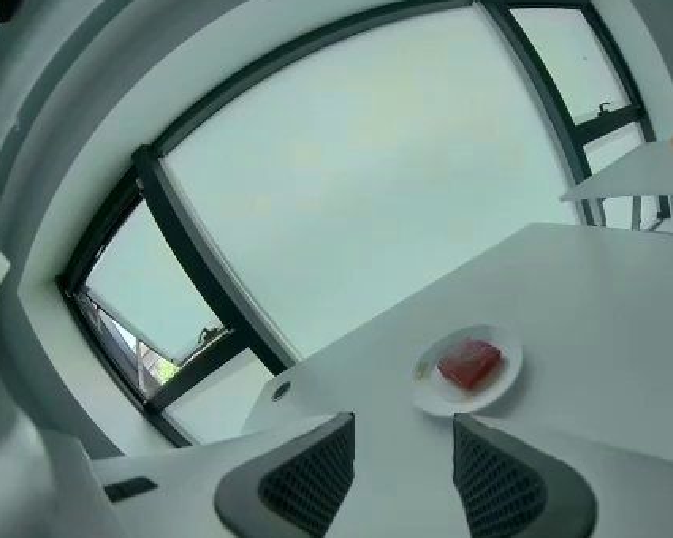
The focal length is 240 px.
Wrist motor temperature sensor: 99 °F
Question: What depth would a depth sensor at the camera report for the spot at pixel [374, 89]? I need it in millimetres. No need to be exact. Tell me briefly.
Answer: Maybe 826 mm.

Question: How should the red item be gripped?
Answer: Gently, by its opposite sides.

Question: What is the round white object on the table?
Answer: Plate

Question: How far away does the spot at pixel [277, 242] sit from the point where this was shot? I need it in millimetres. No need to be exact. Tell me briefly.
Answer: The depth is 955 mm.

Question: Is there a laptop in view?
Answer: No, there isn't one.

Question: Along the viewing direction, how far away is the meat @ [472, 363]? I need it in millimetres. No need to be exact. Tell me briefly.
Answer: Roughly 222 mm from the viewpoint.

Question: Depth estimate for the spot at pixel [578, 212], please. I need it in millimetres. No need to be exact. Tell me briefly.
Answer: It's about 769 mm away.

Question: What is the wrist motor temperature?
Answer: 99 °F

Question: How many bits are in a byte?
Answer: Eight bits

